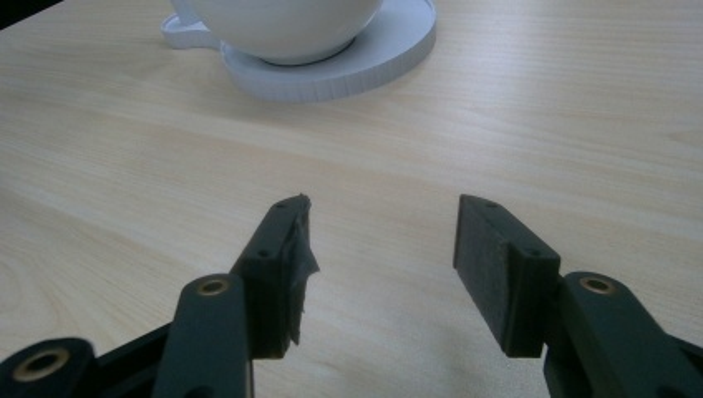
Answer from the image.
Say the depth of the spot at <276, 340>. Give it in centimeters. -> It's 7.6 cm away.
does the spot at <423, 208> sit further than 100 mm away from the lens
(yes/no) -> yes
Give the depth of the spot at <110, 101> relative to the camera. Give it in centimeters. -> 28.3 cm, roughly.
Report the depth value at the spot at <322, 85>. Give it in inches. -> The depth is 9.1 in.
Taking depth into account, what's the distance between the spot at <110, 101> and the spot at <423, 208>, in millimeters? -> Roughly 264 mm.
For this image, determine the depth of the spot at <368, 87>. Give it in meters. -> The depth is 0.236 m.
